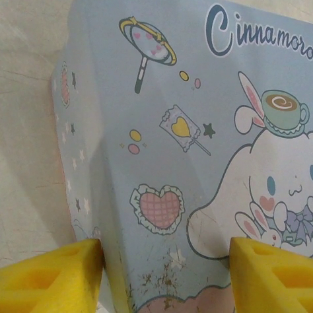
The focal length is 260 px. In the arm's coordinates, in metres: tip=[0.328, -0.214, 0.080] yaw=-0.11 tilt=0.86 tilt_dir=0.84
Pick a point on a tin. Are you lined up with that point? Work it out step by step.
Tin: pixel (220, 129)
Going straight down, the gripper lands at: (164, 253)
Offset right in the image ≈ 0.017 m
Offset up in the image ≈ 0.046 m
Image right, in the arm's axes = (cos(yaw), sin(yaw)) = (cos(-0.11), sin(-0.11)) = (0.994, -0.110)
Image up, in the arm's axes = (-sin(yaw), cos(yaw)) = (0.110, 0.994)
Move = offset right · image right + offset up · image up = 0.017 · (0.994, -0.110) + 0.046 · (0.110, 0.994) = (0.022, 0.044) m
New position = tip + move = (0.328, -0.214) + (0.022, 0.044) = (0.350, -0.170) m
Length of the move = √(0.022² + 0.044²) = 0.049 m
Lined up (within 0.02 m)? 0.049 ≥ 0.02, so no
